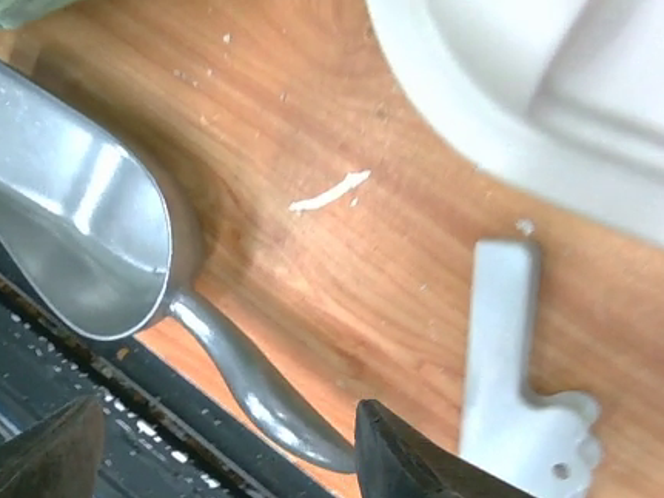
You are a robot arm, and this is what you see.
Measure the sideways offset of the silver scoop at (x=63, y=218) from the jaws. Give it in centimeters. 7.9cm left
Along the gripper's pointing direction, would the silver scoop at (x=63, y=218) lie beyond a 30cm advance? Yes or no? no
